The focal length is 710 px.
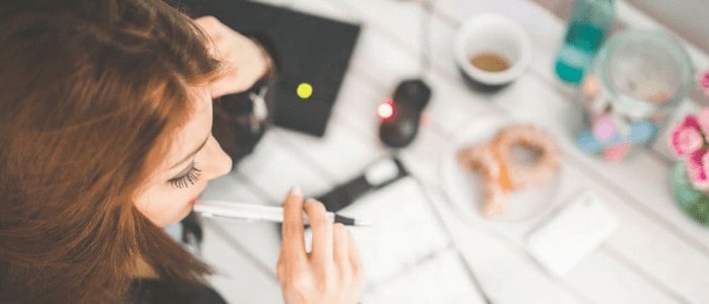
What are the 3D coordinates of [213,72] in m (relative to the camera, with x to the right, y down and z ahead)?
(-0.11, -0.06, 0.56)

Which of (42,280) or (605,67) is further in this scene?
(605,67)

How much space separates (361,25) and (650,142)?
39 centimetres

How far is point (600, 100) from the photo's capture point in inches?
32.1

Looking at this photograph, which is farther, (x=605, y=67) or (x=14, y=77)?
(x=605, y=67)

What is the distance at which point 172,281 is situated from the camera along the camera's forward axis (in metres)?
0.76

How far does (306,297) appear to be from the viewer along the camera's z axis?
2.30ft

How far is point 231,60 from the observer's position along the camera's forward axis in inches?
30.8

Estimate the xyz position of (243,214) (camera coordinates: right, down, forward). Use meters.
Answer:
(-0.12, 0.07, 0.79)

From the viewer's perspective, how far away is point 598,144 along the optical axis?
2.77 feet

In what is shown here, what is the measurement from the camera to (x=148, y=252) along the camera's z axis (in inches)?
27.2

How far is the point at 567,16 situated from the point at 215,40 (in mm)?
468

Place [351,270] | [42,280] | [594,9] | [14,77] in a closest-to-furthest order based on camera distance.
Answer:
[14,77], [42,280], [351,270], [594,9]

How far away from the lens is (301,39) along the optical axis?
0.91 m

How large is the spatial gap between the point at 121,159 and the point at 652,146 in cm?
66

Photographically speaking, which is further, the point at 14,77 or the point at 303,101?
the point at 303,101

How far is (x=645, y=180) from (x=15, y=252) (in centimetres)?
69

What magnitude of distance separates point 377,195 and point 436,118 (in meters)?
0.13

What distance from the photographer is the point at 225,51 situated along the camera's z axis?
0.79m

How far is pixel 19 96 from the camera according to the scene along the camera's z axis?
434mm

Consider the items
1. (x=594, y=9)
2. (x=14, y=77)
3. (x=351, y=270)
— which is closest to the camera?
(x=14, y=77)

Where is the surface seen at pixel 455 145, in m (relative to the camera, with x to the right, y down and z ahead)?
(0.12, -0.01, 0.88)

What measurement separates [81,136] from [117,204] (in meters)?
0.09
